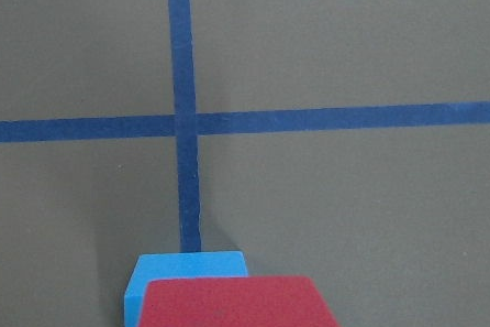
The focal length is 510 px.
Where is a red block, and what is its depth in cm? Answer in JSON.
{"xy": [245, 322], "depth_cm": 13.5}
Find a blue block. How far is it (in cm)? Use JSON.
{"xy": [223, 262], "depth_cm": 22.4}
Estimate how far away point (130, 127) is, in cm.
23.8
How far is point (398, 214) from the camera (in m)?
0.237
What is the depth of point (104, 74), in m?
0.238
